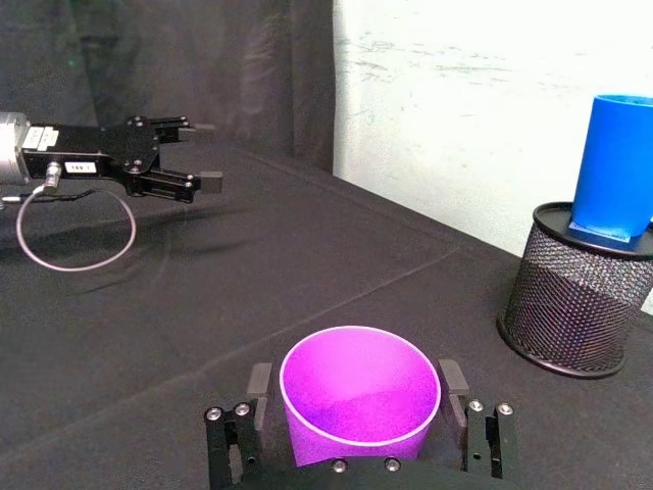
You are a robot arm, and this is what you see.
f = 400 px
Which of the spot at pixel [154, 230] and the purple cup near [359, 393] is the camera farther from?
the spot at pixel [154, 230]
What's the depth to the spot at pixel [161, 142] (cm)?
about 38.6 cm
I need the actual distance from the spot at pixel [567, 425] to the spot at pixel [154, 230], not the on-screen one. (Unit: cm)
about 42.2 cm
